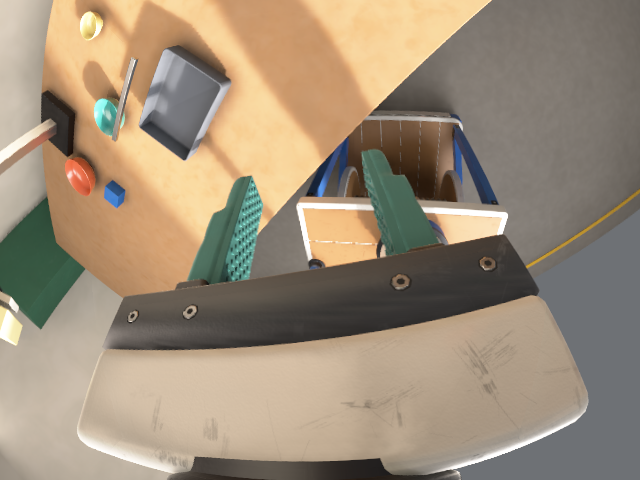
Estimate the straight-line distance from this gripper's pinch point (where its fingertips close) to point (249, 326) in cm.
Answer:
10.3

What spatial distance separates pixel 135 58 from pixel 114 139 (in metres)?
0.201

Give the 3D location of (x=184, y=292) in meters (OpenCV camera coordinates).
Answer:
(-0.036, 0.014, 0.072)

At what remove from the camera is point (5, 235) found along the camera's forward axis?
1088 millimetres

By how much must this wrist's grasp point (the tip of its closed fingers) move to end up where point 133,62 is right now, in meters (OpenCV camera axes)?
(-0.323, -0.281, 0.225)

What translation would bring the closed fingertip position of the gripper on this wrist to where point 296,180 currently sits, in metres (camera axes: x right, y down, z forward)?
(-0.047, -0.102, 0.497)

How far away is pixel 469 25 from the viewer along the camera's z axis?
89.8 centimetres

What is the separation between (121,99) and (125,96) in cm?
1.3

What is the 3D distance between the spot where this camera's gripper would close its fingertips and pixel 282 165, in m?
0.502

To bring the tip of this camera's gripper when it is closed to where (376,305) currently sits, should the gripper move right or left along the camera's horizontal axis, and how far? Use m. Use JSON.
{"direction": "right", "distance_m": 0.017}

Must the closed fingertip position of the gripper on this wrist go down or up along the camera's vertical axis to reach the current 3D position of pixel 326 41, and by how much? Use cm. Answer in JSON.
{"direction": "up", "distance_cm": 31.6}

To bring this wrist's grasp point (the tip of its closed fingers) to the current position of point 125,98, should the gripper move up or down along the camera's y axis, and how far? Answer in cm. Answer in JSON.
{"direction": "up", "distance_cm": 24.1}

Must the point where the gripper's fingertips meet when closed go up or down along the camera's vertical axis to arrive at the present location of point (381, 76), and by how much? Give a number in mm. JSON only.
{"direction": "up", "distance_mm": 257}

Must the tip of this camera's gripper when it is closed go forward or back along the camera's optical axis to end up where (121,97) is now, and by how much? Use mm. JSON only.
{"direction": "forward", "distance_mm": 276}

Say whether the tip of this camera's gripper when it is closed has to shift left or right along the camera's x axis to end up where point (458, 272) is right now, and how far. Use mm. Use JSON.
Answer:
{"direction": "right", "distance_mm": 35}

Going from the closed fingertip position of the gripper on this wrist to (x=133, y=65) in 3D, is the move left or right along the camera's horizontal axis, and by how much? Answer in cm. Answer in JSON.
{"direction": "left", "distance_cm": 32.5}

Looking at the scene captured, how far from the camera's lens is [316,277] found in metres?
0.067

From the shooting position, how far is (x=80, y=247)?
1.178m

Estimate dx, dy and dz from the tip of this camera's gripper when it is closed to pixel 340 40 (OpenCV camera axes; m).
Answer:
(0.041, -0.314, 0.276)
